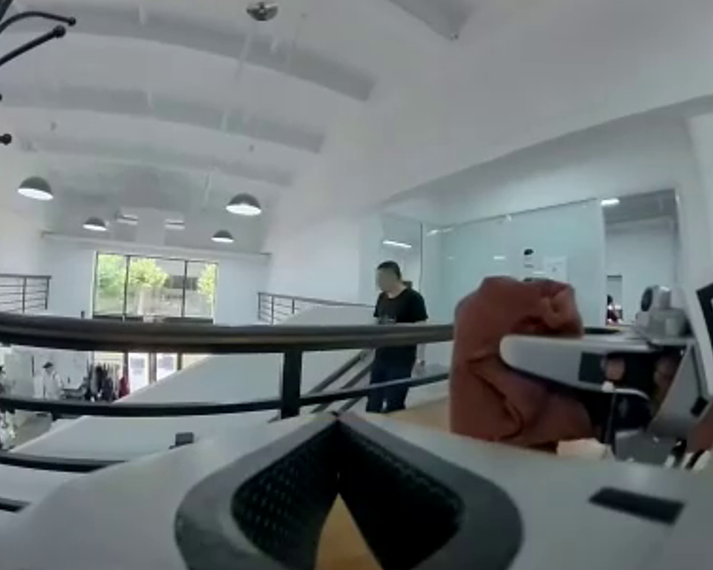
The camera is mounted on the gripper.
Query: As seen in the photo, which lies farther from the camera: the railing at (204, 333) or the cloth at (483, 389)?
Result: railing
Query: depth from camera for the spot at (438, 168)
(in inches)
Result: 101.2
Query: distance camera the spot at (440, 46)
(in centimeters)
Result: 252.9
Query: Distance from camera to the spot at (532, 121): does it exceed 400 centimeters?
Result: No
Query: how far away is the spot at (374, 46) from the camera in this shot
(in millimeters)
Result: 2668
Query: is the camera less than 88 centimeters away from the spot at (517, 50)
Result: No
